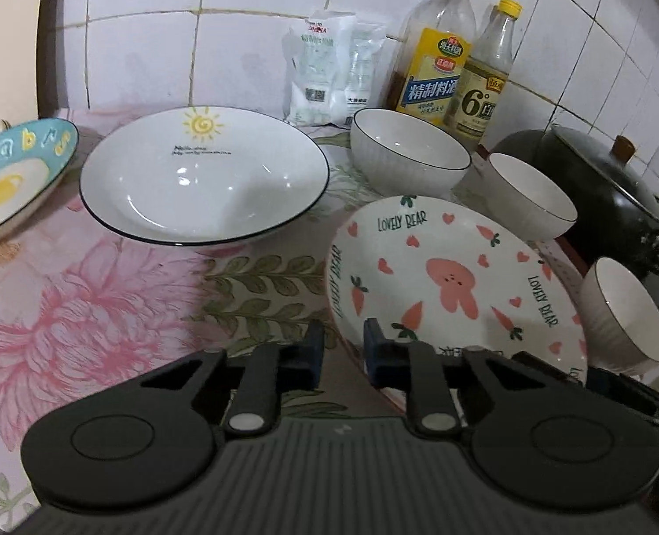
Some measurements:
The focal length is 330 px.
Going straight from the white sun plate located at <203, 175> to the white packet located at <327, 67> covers nineteen centimetres.
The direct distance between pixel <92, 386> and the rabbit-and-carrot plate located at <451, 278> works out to twenty-five centimetres.
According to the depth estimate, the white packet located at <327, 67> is thirty-three centimetres from the camera.
